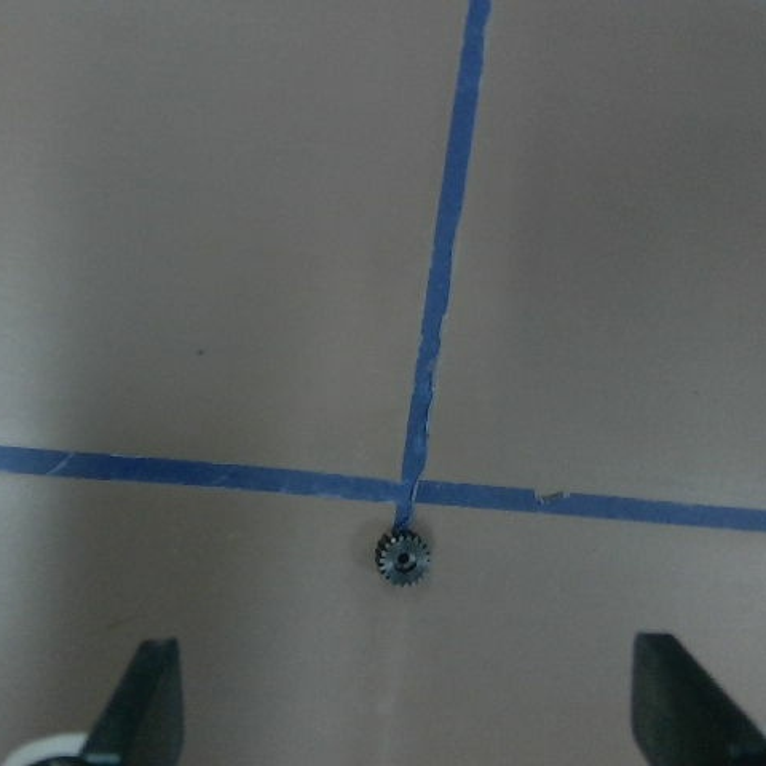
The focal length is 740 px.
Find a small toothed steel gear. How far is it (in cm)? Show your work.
Location: (401, 554)
Opposite edges: (375, 557), (430, 557)
Size in the image = 430 - 375 = 55 px
Actual size ≈ 2.3 cm
Distance from the camera = focal length · actual size / size in the image = 740 · 2.3 / 55 = 30.9 cm
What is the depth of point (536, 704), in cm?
32.5
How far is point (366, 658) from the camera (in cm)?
31.2
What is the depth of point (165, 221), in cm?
28.5
